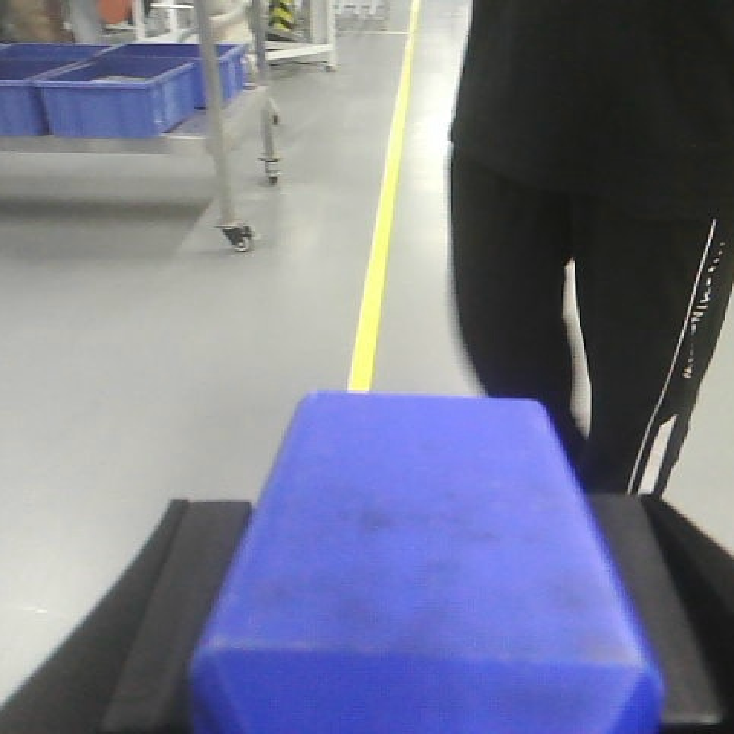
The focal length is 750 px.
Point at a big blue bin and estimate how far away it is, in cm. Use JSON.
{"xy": [422, 584], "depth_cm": 8.0}
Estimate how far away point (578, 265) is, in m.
1.01
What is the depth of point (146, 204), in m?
2.95
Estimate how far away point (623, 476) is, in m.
1.13
